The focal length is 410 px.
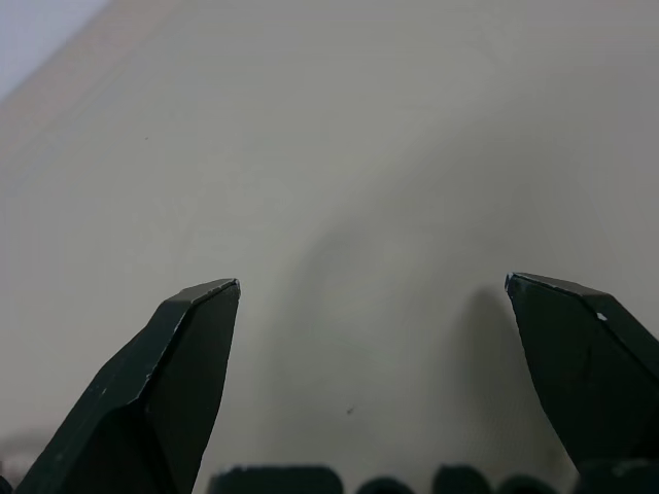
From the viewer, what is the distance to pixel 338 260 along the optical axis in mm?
134

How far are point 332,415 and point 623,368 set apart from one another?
70 millimetres

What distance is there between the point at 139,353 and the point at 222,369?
0.027 meters

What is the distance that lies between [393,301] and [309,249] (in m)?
0.035

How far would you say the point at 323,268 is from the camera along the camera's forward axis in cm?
13.5

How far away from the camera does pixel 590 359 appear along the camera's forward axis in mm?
71

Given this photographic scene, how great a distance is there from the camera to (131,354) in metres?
0.065

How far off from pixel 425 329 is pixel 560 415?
4.0 centimetres

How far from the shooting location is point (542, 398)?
0.086 m

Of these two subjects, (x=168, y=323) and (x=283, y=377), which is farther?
(x=283, y=377)

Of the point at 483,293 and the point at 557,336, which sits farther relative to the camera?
the point at 483,293

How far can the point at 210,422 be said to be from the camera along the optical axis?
0.080 m

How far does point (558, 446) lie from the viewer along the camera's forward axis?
3.48 inches

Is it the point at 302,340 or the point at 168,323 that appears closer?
the point at 168,323

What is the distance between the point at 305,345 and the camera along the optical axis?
123mm

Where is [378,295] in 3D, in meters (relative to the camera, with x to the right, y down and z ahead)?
(0.017, 0.015, 0.124)

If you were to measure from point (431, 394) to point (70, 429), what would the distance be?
0.081 metres

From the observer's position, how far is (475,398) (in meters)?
0.100

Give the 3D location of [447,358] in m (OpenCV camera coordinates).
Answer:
(0.033, 0.030, 0.108)

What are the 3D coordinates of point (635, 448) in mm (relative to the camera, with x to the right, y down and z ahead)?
(49, 32, 63)

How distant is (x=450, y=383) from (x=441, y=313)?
0.063 ft
